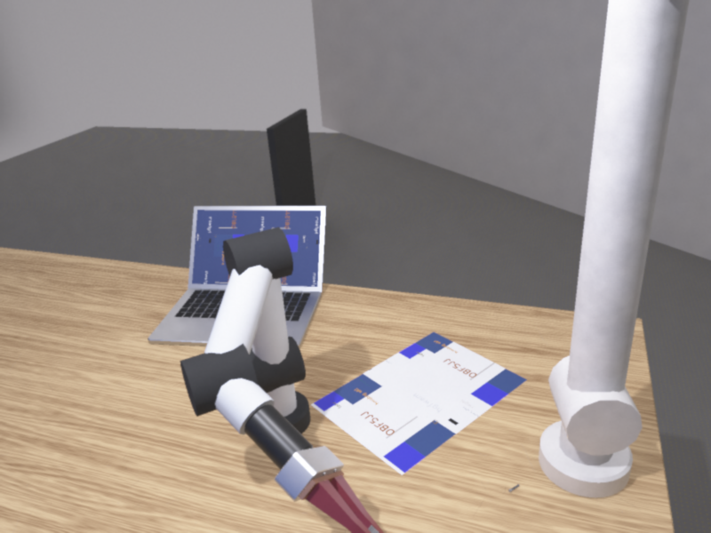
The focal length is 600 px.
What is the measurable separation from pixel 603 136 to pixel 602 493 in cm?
46.2

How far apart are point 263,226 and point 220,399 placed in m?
0.685

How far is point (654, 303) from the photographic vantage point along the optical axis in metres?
2.572

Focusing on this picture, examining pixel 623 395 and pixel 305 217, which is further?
pixel 305 217

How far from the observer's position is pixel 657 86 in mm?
564

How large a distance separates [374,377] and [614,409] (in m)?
0.419

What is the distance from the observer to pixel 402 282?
2877 mm

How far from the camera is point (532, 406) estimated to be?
0.944 meters

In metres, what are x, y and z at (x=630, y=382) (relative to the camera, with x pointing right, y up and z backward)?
(0.451, -0.190, -0.981)

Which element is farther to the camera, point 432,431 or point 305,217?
point 305,217

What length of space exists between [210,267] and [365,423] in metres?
0.582

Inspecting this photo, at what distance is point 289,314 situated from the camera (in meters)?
1.213

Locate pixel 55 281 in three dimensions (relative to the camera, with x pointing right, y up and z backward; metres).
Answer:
(-0.721, -0.035, -1.438)

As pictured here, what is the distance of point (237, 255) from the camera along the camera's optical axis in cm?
76.5

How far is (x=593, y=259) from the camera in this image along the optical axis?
26.18 inches

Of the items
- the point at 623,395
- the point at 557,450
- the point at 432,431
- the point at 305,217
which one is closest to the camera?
the point at 623,395

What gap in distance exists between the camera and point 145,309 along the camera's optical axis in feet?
4.233

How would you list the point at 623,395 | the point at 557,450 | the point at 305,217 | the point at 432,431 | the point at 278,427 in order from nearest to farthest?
the point at 278,427, the point at 623,395, the point at 557,450, the point at 432,431, the point at 305,217

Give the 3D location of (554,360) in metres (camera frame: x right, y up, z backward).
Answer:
(0.347, -0.164, -1.046)

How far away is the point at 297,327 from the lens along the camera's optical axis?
1.168 m

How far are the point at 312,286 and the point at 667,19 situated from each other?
88.4cm

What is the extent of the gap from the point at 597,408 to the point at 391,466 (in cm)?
29.5
